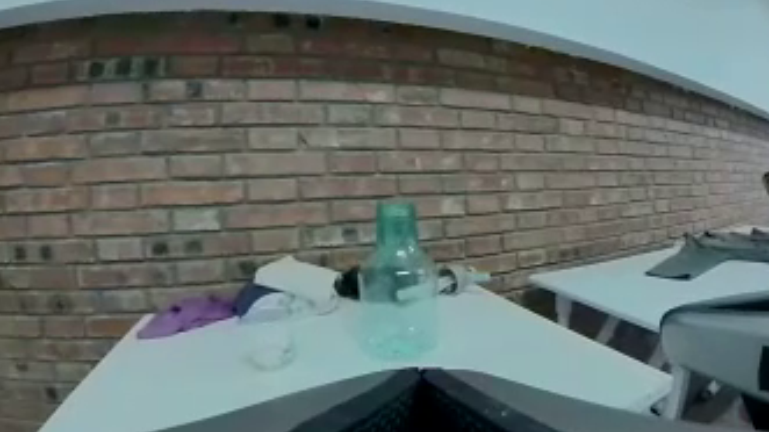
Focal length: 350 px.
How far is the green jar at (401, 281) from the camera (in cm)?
53.4
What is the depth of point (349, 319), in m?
0.660
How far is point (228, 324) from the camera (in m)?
0.625
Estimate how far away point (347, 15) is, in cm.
74.6
